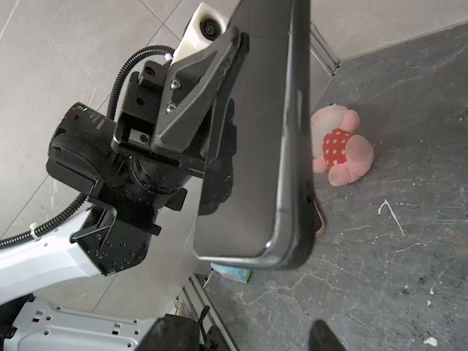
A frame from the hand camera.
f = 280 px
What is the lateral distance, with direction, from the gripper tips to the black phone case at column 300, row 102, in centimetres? Right: 1.9 cm.
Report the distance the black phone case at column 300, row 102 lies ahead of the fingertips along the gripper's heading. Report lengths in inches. 1.5 in.
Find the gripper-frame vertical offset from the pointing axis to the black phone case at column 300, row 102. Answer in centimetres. Up: 6.3 cm.
